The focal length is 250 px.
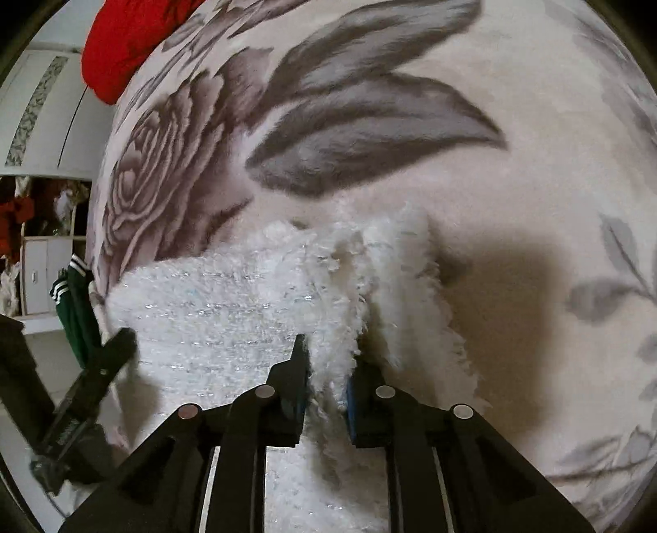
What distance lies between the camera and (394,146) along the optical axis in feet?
0.525

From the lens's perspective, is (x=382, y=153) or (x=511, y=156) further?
(x=382, y=153)

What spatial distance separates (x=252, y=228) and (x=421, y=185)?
14.8cm

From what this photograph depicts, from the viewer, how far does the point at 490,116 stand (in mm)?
122

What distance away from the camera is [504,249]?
131 mm

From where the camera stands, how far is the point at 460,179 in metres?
0.140

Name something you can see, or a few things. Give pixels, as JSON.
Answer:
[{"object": "fluffy white garment", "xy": [221, 311]}, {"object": "green striped garment", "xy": [76, 311]}]

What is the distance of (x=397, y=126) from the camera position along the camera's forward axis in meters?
0.157

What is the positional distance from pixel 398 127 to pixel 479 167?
0.216 feet

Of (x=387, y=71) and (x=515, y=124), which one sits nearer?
(x=515, y=124)

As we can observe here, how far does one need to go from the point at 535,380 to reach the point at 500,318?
5.5cm

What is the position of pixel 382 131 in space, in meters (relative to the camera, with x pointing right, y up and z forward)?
(0.040, 0.112, 0.163)

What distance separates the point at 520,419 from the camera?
0.401 ft

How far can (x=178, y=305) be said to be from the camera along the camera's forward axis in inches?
6.29

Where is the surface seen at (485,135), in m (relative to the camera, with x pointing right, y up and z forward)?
(0.107, 0.099, 0.127)

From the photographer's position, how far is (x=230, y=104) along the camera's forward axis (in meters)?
0.244

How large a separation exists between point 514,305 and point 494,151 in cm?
10.2
